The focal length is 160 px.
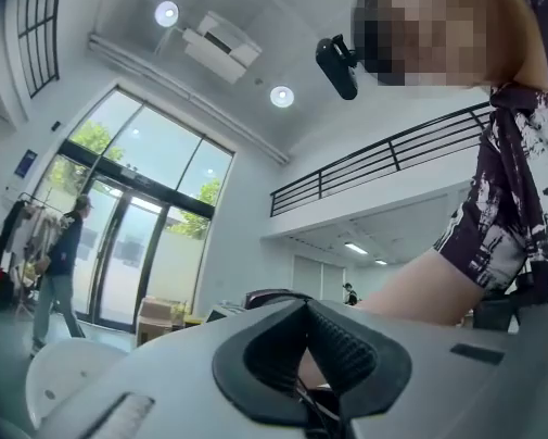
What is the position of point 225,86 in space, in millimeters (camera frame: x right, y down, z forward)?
(-1479, -3659, 3853)

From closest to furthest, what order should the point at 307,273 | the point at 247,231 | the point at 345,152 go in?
the point at 345,152, the point at 247,231, the point at 307,273

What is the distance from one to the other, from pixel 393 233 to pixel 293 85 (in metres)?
4.624

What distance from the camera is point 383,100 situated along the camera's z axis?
2711mm

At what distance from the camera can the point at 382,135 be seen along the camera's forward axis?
2564 millimetres

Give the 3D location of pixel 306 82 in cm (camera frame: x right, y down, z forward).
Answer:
(70.9, -355.0, 345.4)

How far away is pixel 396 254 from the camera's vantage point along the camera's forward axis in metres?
4.783

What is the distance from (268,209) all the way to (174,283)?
283.9 centimetres

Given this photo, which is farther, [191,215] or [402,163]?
[191,215]

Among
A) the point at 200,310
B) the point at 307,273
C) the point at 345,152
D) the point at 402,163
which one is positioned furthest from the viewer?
the point at 307,273

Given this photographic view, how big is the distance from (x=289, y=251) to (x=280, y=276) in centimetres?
77.7

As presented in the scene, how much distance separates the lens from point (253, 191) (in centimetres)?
432.4

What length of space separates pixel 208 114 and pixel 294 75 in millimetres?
2361

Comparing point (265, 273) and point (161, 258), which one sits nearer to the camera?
point (161, 258)

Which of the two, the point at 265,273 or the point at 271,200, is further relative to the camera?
the point at 271,200

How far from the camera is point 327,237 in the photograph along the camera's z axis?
4.340 m

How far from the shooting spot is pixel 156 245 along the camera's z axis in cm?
287.1

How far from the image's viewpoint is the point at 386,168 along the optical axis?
7.672 ft

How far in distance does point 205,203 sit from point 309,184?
239.1cm

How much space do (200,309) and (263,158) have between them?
4.148 metres

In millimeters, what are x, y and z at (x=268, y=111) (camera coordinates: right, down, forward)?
(-247, -3202, 4418)

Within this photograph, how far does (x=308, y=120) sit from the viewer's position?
4.460 m

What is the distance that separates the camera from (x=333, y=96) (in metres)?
3.530
